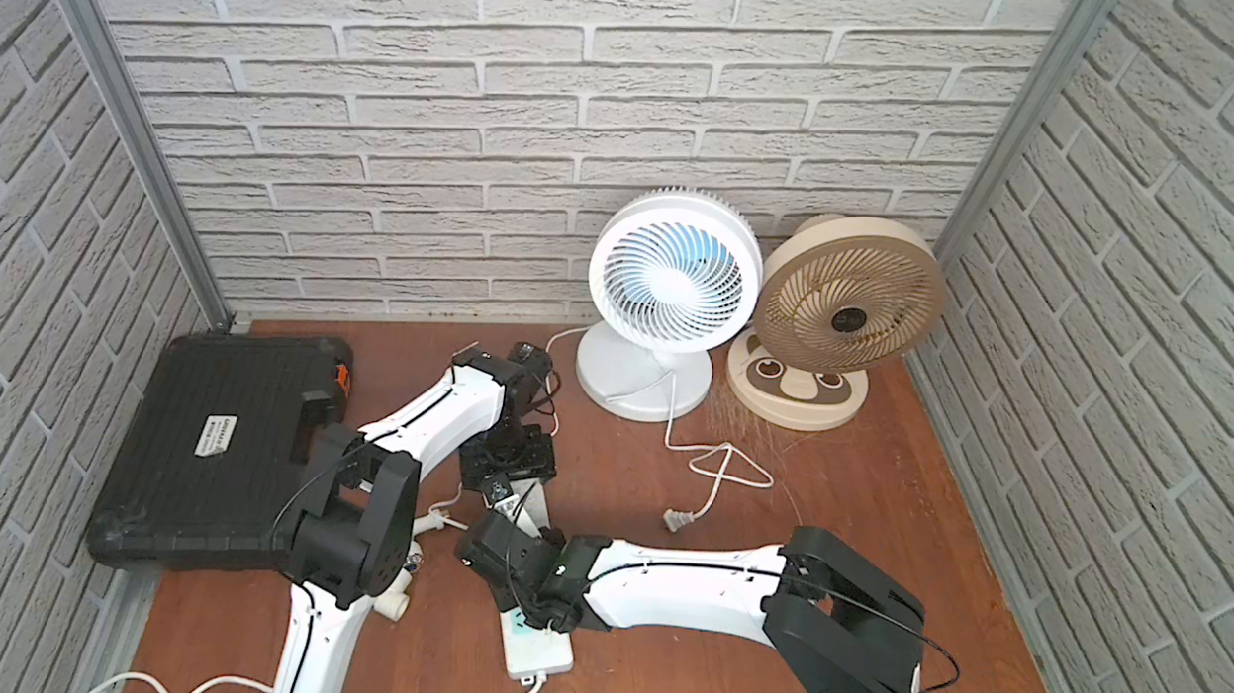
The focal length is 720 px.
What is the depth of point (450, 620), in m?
0.91
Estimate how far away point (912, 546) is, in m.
0.98
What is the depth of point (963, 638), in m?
0.88
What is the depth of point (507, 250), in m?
1.16
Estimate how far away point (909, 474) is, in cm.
104.2
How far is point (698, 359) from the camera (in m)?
1.15
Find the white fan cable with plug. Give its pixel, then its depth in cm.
(722, 464), 92.6 cm
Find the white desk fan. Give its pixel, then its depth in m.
(673, 275), 0.905 m
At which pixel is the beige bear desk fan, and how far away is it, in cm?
(840, 298), 91.9 cm
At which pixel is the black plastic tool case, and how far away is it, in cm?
(226, 438), 98.2 cm
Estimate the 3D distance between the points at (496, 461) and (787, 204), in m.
0.61
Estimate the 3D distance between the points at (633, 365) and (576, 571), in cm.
53.3
